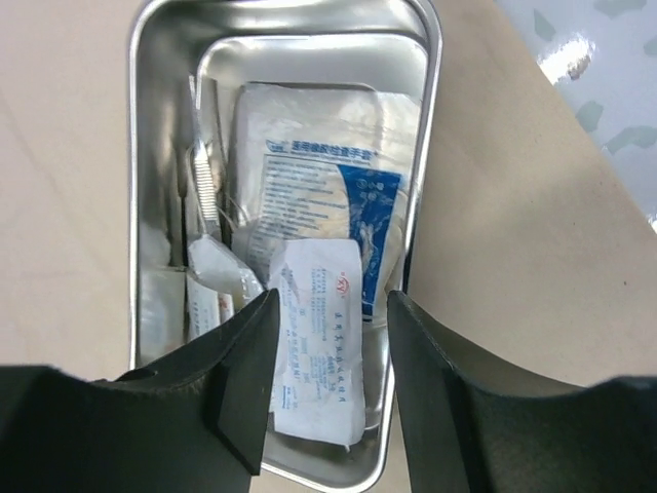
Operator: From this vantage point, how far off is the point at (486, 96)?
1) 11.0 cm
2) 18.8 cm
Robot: 2
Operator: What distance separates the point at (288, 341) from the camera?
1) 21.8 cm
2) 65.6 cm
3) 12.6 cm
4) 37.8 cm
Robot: 1
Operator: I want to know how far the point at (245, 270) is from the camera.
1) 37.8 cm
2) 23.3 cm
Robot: 2
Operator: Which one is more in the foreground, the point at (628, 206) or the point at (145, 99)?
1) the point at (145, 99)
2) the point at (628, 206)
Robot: 2
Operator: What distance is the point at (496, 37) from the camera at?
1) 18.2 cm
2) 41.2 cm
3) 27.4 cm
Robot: 1
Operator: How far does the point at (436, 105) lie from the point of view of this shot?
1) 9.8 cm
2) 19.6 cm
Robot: 2
